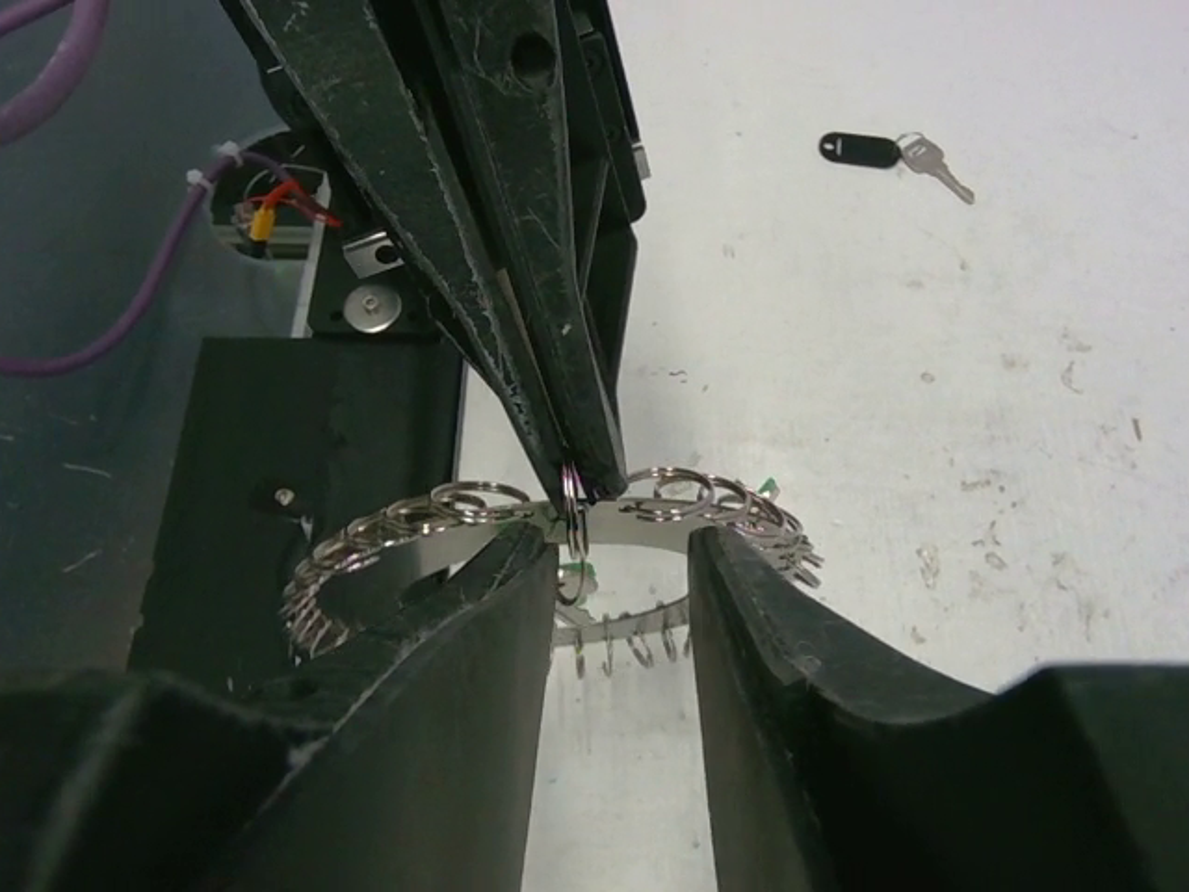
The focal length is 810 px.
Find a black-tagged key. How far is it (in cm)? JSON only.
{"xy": [857, 149], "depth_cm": 47.7}
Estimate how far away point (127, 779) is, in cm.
3.2
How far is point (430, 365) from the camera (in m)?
0.414
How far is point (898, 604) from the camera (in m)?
0.373
